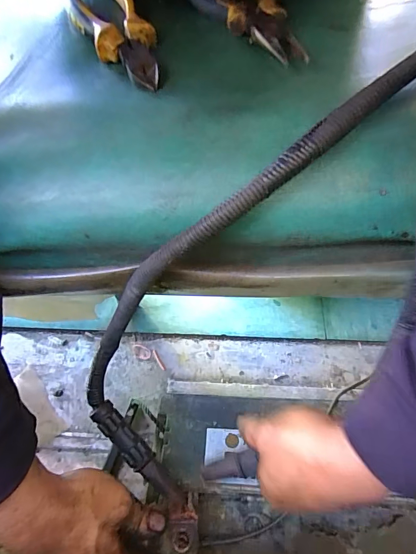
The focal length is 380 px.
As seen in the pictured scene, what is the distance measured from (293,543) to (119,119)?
1.268ft

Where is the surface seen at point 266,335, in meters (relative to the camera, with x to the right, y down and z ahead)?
(0.083, 0.084, 0.544)

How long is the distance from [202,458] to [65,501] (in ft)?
0.531

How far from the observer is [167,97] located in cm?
26.1

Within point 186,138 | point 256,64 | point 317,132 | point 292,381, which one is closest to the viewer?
point 317,132

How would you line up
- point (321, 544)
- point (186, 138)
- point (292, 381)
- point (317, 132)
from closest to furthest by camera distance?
point (317, 132)
point (186, 138)
point (321, 544)
point (292, 381)

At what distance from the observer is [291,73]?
0.254 metres

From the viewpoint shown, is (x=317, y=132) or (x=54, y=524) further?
(x=54, y=524)

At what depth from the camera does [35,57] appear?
0.987ft

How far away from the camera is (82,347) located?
552mm

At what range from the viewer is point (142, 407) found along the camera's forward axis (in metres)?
0.492

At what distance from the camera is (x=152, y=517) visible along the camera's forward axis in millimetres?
325

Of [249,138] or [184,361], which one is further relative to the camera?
[184,361]

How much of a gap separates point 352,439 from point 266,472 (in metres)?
0.078

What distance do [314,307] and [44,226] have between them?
1.357 feet

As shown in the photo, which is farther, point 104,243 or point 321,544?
point 321,544

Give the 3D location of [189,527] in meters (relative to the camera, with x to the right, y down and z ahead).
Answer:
(-0.016, 0.221, 0.334)

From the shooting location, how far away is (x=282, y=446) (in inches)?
10.31

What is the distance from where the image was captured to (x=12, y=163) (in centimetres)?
24.8

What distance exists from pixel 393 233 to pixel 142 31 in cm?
23.2

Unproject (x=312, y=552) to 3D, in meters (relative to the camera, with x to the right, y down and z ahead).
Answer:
(0.095, 0.251, 0.343)

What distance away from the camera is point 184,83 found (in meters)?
0.272

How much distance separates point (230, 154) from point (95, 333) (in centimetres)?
40.4
